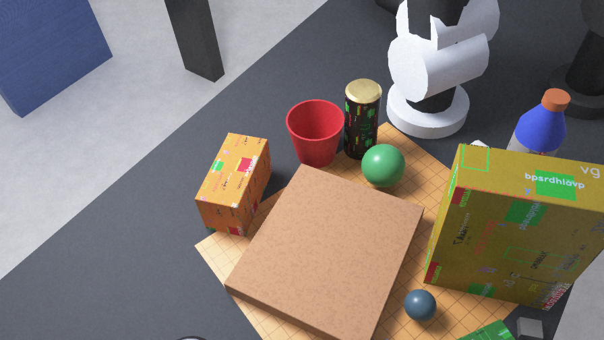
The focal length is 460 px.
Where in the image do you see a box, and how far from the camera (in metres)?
(234, 184), 0.646 metres

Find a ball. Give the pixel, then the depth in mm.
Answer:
(420, 305), 562 mm

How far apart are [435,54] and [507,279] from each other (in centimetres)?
32.6

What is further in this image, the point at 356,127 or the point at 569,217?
the point at 356,127

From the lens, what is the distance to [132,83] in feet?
7.269

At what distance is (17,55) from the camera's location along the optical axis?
1957 mm

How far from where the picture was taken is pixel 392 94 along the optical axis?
806 millimetres

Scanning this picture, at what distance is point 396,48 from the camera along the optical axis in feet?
2.378

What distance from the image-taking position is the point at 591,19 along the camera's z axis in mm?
695

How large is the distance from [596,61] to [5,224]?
1.902 metres

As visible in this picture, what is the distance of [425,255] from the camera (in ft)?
2.120

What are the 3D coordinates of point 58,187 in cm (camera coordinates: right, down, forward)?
(-96.4, 6.8, 183.2)

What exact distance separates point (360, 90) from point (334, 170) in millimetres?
145

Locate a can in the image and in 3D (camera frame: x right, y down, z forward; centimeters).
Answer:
(361, 117), at (8.8, -7.8, 68.0)

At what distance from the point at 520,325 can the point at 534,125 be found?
0.253 m

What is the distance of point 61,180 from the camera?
1.853 m

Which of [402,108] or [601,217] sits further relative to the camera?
[402,108]

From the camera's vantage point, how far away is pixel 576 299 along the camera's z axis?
56.58 inches

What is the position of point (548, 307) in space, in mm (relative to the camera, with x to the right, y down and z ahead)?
(309, 172, 581)

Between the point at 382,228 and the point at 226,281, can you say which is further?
the point at 382,228
